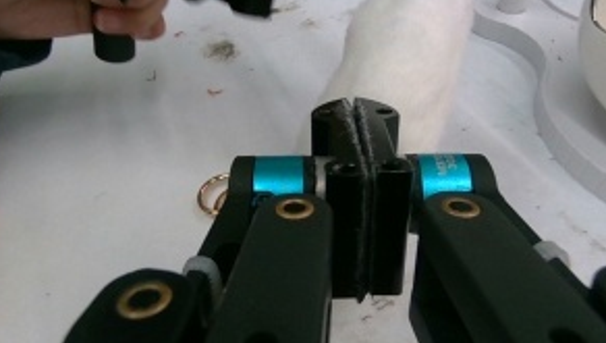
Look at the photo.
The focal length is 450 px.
- Quick one: depth of the surface at (451, 275)?
- 0.066 metres.
- Quick one: depth of the surface at (310, 175)?
- 0.094 metres.
- Quick one: depth of the surface at (534, 221)?
- 0.211 metres.
